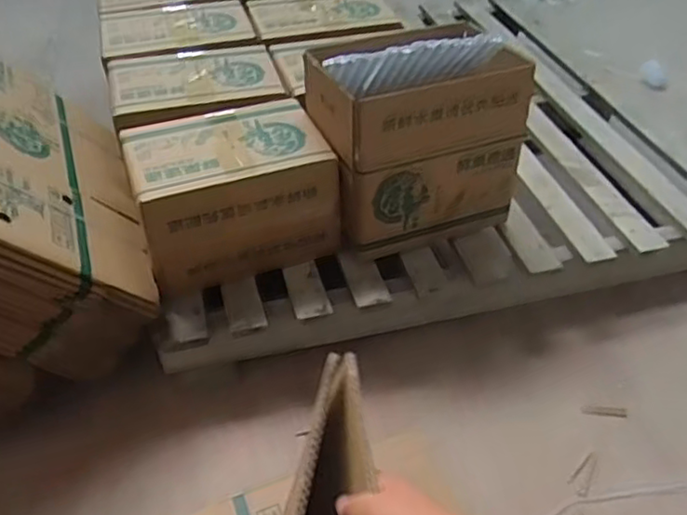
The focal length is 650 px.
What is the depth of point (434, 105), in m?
0.94
